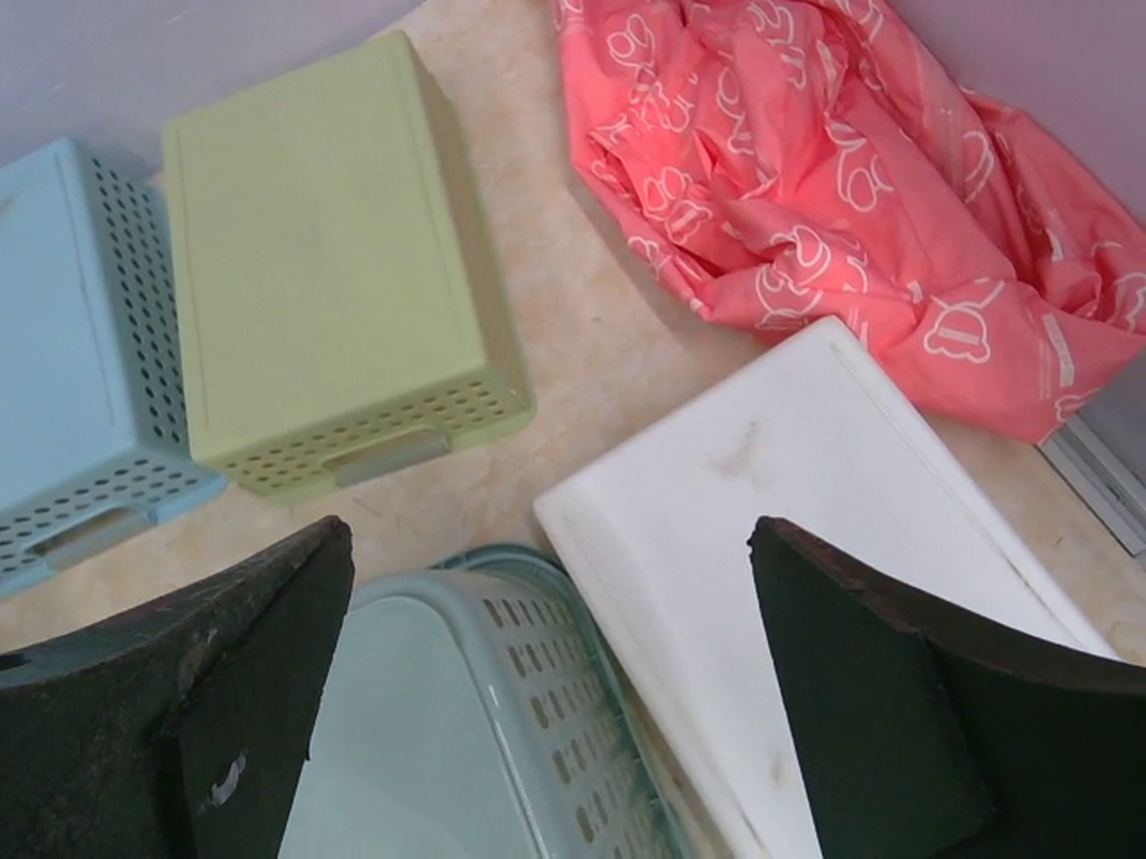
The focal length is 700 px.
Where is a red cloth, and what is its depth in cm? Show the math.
Position in the image: (842, 197)
Edges: (729, 325), (939, 62)
Size in pixels = √((939 - 729)² + (325 - 62)²) = 337 px
True size ≈ 18.7 cm
Depth = focal length · true size / size in pixels = 700 · 18.7 / 337 = 38.8 cm
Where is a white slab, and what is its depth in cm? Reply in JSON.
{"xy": [806, 482], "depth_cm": 34.6}
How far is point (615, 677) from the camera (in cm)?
40.8
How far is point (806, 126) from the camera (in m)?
0.398
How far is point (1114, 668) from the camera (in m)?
0.071
